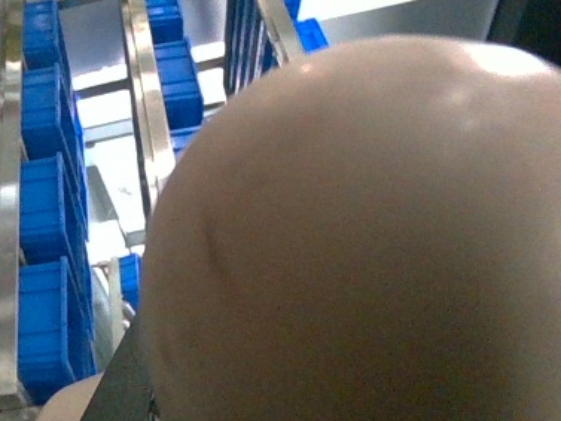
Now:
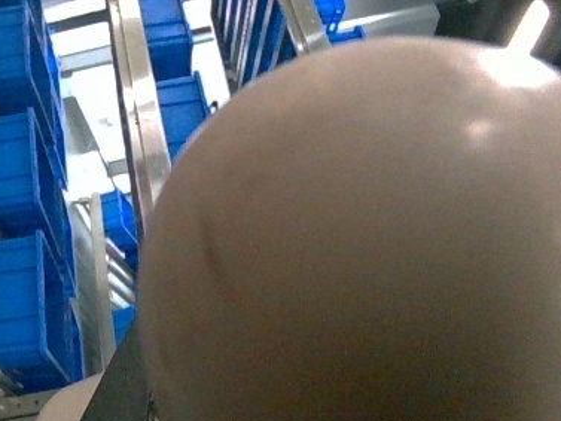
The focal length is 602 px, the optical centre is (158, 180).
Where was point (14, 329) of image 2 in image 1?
[38, 342]
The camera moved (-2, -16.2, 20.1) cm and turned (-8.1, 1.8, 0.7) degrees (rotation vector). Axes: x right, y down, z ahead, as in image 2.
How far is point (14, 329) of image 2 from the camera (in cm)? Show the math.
In image 1: (38, 342)
Lens distortion: small
With the camera's turn undone = (38, 342) rotated by (8.1, -1.8, -0.7) degrees = (23, 256)
Parallax in y = 256 - 329 = -73 px
Pixels from centre = 256 - 180 = 76 px
Depth = (focal length * move down - pixels from centre * move ahead) / parallax = (602 * (-16.2) - 76 * 20.1) / (-73) = (-9752.4 - 1527.6) / (-73) = -11280 / (-73) = 154.5 cm
